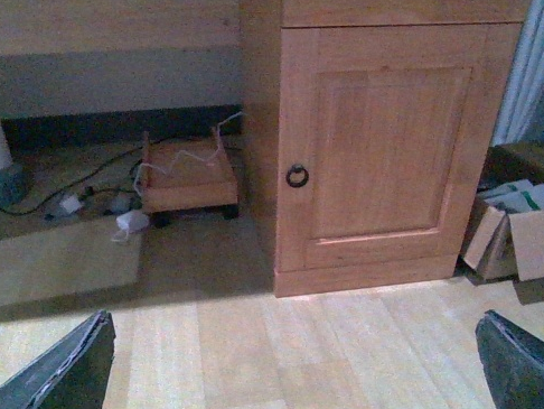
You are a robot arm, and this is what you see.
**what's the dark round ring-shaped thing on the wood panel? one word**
Handle

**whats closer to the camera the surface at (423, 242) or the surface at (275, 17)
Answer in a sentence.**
In the comparison between the surface at (423, 242) and the surface at (275, 17), the closer to the camera is the surface at (275, 17).

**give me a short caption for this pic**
Wooden desk on a light wood floor

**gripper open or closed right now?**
It's open, with the two fingers wide apart.

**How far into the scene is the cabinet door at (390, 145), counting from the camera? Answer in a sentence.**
The cabinet door at (390, 145) sits 85 cm from the camera.

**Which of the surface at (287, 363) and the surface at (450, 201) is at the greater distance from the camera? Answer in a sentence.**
Comparing the surface at (450, 201) and the surface at (287, 363), the more distant object is the surface at (450, 201).

